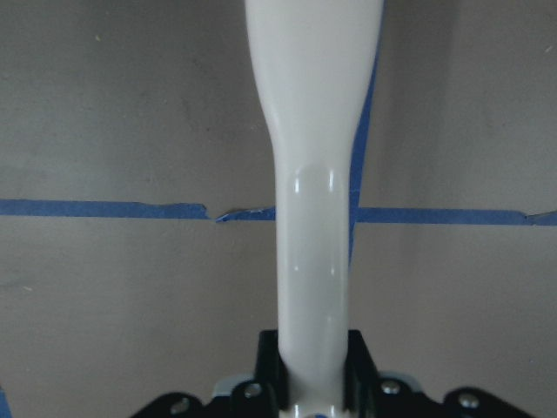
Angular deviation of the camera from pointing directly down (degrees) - 25 deg
